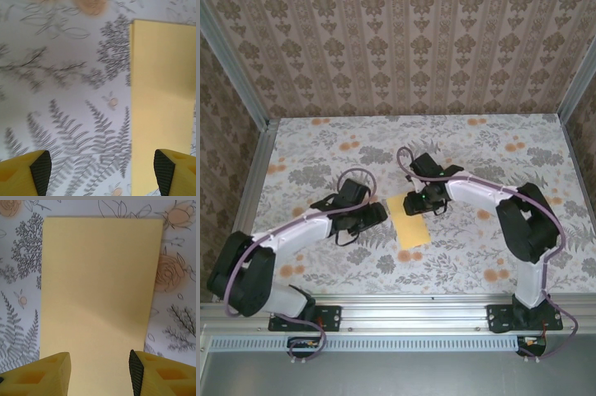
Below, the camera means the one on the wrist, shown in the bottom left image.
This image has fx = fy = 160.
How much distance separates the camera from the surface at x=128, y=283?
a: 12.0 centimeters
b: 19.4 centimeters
a: 12.0 centimeters
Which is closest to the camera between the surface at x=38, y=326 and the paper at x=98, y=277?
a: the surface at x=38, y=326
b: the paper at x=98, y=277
b: the paper at x=98, y=277
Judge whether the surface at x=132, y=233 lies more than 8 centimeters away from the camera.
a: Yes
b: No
a: Yes
